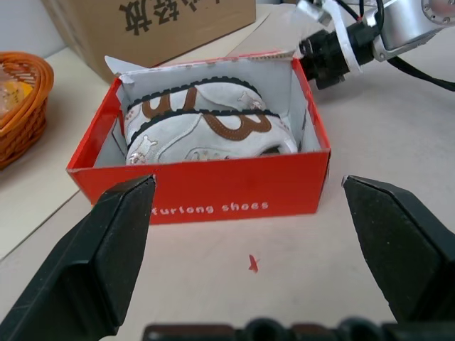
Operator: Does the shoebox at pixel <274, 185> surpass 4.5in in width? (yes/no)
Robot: Yes.
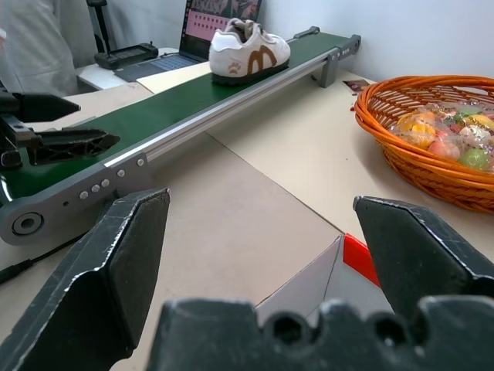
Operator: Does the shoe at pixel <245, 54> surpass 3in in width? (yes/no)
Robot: Yes.
